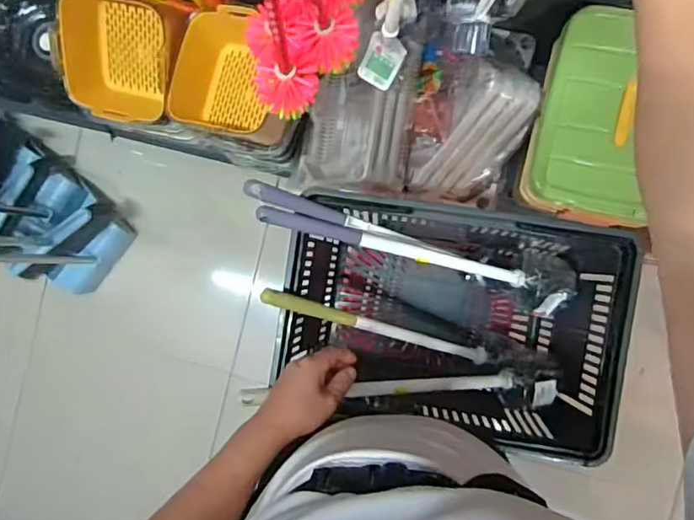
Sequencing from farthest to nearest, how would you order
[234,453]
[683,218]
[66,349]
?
[66,349] > [234,453] > [683,218]

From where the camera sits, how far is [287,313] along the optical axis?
0.775m

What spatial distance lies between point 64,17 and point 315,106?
1.726 feet

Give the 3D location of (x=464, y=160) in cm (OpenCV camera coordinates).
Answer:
(23.7, -20.2, 110.6)

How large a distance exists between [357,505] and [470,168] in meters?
0.874

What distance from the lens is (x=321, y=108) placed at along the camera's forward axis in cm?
120.4

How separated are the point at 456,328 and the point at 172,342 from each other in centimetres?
139.4

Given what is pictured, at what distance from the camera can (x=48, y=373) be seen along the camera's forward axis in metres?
1.718

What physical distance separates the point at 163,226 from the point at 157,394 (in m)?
0.670

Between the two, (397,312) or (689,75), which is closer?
(689,75)

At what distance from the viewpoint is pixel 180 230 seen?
197.4 cm

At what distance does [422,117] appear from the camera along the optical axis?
112.8 centimetres

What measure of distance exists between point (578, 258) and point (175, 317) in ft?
5.266

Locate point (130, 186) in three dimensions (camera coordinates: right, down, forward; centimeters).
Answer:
(-74.2, -25.1, 179.5)

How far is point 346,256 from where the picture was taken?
1020 millimetres

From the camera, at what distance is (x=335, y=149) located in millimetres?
1166

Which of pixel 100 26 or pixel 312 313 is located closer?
pixel 312 313

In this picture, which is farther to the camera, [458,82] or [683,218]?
[458,82]

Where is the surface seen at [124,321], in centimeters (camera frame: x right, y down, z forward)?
(-82.5, 22.8, 194.0)

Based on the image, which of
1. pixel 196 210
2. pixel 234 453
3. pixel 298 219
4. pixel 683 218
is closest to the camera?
pixel 683 218

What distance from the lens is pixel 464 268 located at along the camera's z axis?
2.689 ft

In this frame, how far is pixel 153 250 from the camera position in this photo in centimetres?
194.8

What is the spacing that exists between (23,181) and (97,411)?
35.27 inches
